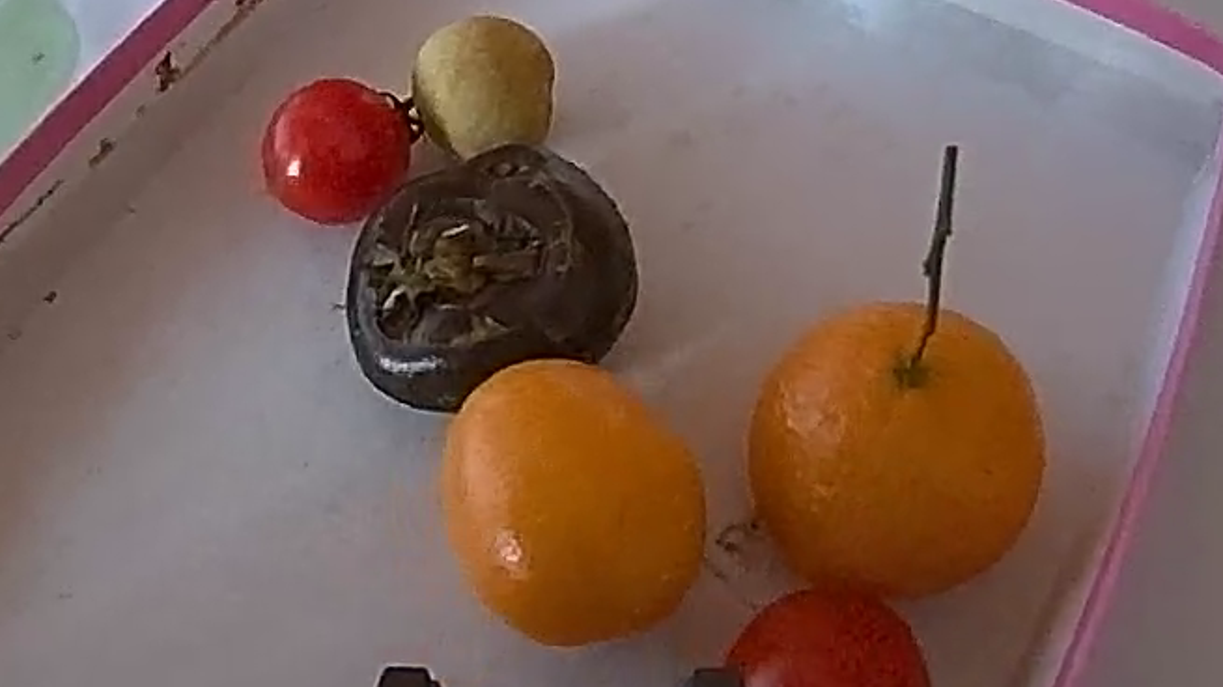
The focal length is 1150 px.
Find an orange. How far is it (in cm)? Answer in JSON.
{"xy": [566, 495], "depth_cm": 14.3}
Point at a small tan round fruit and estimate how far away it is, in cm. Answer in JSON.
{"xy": [484, 73], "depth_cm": 19.1}
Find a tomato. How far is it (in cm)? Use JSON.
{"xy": [338, 140], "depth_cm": 19.0}
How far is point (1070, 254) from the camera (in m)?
0.188
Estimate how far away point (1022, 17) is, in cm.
19.7
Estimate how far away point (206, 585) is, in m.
0.173
